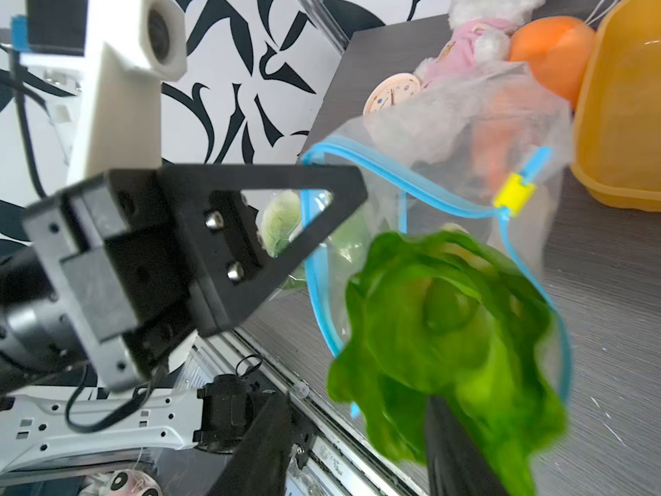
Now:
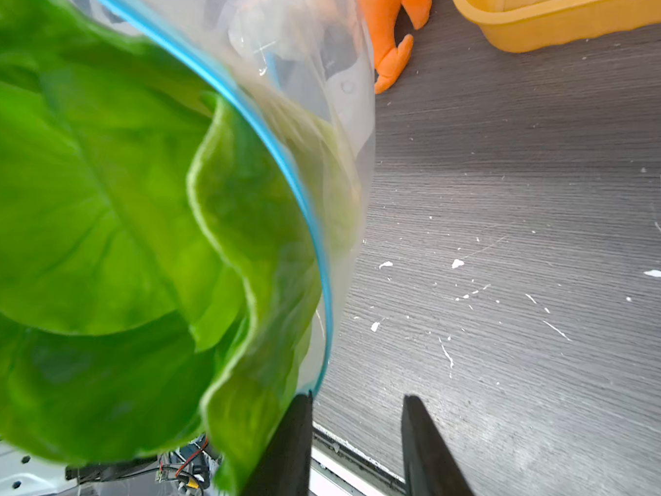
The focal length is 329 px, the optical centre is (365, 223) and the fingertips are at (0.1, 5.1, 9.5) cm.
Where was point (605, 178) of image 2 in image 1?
out of view
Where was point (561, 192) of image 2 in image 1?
[632, 324]
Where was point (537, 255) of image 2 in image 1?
[605, 368]
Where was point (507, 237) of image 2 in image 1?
[581, 346]
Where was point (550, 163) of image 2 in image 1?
[625, 298]
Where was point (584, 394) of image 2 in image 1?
[632, 493]
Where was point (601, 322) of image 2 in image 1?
[653, 437]
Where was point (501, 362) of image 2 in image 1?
[562, 447]
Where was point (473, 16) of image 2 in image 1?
[584, 183]
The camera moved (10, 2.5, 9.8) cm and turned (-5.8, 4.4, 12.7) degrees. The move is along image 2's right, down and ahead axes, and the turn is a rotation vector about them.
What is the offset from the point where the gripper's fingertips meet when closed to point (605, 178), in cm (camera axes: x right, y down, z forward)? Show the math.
Same point in image 1: out of view, so can't triangulate
Estimated depth: about 24.5 cm
Right of the camera: about 18.0 cm
Down from the camera: about -3.1 cm
From the fingertips = (right, down, depth) - fingertips = (18.0, -3.1, 24.5) - (0.1, 5.1, 9.5) = (17.9, -8.2, 15.0) cm
Would closing now pinch that exact spot? no
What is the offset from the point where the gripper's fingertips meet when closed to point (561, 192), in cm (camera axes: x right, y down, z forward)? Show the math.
Same point in image 1: (632, 324)
Lens distortion: small
Corrected for the turn = (632, 324) rotated by (5.8, -4.4, -12.7) degrees = (600, 231)
Parallax in x = 600 - 561 = 39 px
Pixels from centre = 600 - 365 = 235 px
Depth = (focal length * move right - pixels from centre * move ahead) / parallax = (329 * 10 - 235 * 9.8) / 39 = (3290 - 2303) / 39 = 987 / 39 = 25.3 cm
Right of the camera: about 15.1 cm
Down from the camera: about -2.2 cm
From the fingertips = (right, down, depth) - fingertips = (15.1, -2.2, 25.3) - (0.1, 5.1, 9.5) = (15.0, -7.3, 15.8) cm
Would closing now pinch that exact spot? no
